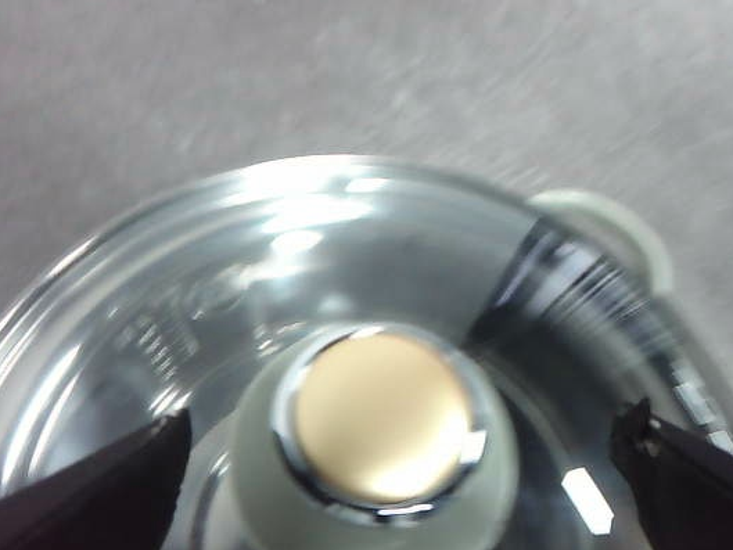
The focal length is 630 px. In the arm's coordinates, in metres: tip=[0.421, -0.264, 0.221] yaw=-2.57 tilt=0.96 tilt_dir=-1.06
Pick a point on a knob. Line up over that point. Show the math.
Knob: pixel (381, 522)
Where the gripper would land: (402, 439)
Gap right in the picture ≈ -0.003 m
Gap up in the picture ≈ -0.016 m
Picture right, in the arm's axes = (cos(yaw), sin(yaw)) = (cos(-2.57), sin(-2.57)) = (-0.841, -0.541)
Picture up, in the arm's axes = (-sin(yaw), cos(yaw)) = (0.541, -0.841)
Move = gap right × picture right + gap up × picture up = -0.003 × (-0.841, -0.541) + (-0.016) × (0.541, -0.841) = (-0.006, 0.015) m
Goal = tip + move = (0.421, -0.264) + (-0.006, 0.015) = (0.415, -0.249) m
Distance to move = √((-0.006)² + 0.015²) = 0.016 m
Lined up before moving (within 0.02 m)? 0.016 < 0.02, so yes
